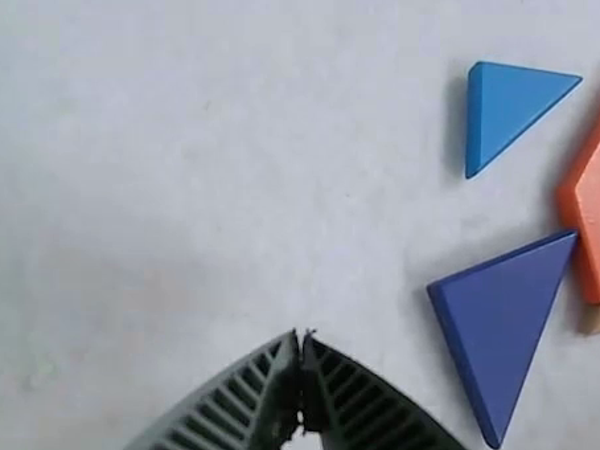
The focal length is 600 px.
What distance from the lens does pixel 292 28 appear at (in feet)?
0.568

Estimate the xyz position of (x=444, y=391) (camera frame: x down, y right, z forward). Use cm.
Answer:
(4.6, 4.0, 16.2)

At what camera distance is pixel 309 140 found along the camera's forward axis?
16.9 centimetres

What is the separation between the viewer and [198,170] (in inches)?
6.43

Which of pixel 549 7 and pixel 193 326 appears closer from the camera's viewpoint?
pixel 193 326

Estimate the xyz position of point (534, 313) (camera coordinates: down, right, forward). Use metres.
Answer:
(0.024, 0.064, 0.160)

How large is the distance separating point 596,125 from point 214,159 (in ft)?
0.371

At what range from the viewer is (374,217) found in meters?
0.167

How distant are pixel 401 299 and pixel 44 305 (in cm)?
9.3

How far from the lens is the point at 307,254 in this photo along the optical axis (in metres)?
0.163

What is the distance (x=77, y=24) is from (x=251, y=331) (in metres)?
0.094

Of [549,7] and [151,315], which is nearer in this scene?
[151,315]

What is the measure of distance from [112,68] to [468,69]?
0.332ft

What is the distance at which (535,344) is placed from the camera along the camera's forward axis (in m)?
0.159

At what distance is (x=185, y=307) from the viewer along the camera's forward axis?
6.19 inches

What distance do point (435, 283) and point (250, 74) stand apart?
0.077 m

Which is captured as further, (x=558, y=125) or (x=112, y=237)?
(x=558, y=125)

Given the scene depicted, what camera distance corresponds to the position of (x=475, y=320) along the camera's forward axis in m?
0.157

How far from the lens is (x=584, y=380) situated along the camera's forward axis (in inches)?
6.59

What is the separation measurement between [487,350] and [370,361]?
0.103 feet

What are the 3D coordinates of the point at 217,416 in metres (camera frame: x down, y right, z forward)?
(0.031, -0.014, 0.098)
